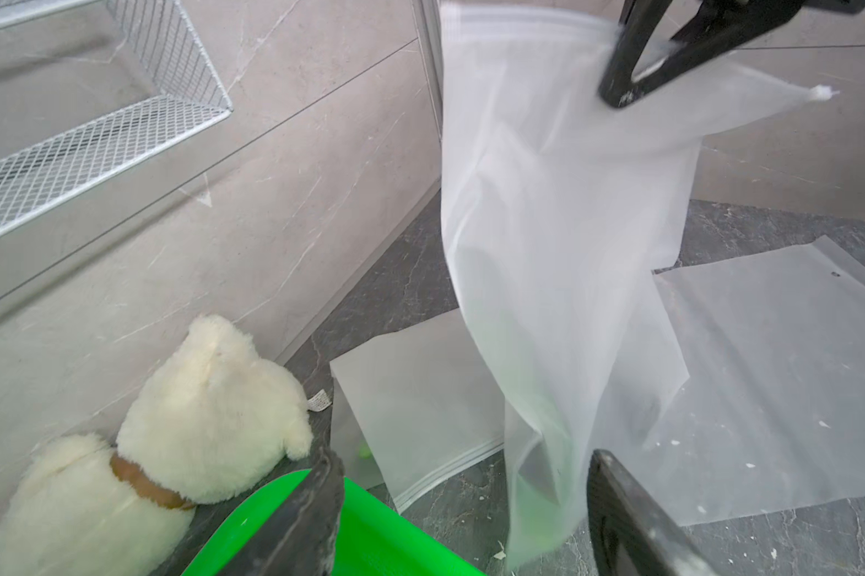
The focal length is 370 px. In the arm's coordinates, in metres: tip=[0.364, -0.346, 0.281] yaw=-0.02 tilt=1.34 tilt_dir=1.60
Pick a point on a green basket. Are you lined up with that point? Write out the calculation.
Green basket: at (396, 574)
Where the gripper would land if lowered straight down: below the image
Gap right in the image ≈ -0.092 m
Gap up in the image ≈ 0.029 m
Image right, in the arm's axes = (cos(yaw), sin(yaw)) = (cos(-0.02), sin(-0.02)) = (1.000, -0.020)
Image up, in the arm's axes = (-sin(yaw), cos(yaw)) = (0.020, 1.000)
Move = gap right × image right + gap up × image up = -0.092 × (1.000, -0.020) + 0.029 × (0.020, 1.000) = (-0.091, 0.031) m
Target = tip + move = (0.364, -0.346) + (-0.091, 0.031) = (0.273, -0.315) m
Distance to move = √((-0.091)² + 0.031²) = 0.096 m
Lined up (within 0.02 m)? 0.096 ≥ 0.02, so no
